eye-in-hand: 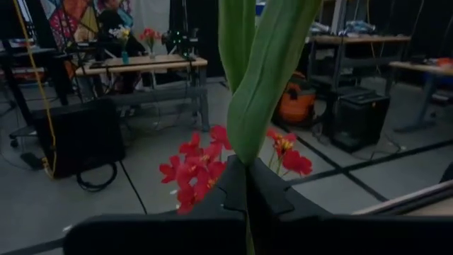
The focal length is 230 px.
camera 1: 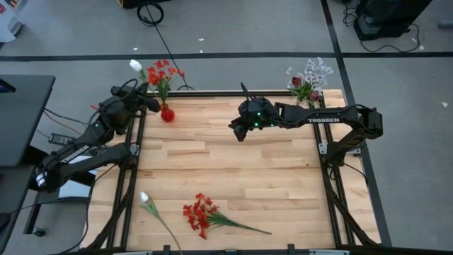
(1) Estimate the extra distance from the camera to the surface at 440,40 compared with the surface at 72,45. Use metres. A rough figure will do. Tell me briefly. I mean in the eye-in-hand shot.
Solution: 0.9 m behind.
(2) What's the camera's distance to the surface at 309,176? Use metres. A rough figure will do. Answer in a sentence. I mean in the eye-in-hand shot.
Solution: The surface at 309,176 sits about 2.0 m away.
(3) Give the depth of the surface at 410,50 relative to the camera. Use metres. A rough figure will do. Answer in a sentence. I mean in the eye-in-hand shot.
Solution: It's roughly 3.6 m from the lens.
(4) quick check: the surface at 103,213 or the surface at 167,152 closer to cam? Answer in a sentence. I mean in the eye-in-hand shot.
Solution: The surface at 103,213 is closest.
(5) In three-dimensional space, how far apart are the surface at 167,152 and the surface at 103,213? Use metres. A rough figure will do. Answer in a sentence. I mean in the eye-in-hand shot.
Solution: I get 0.9 m.
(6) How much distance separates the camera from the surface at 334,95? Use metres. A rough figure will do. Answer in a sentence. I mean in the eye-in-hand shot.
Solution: The camera is 2.5 m from the surface at 334,95.
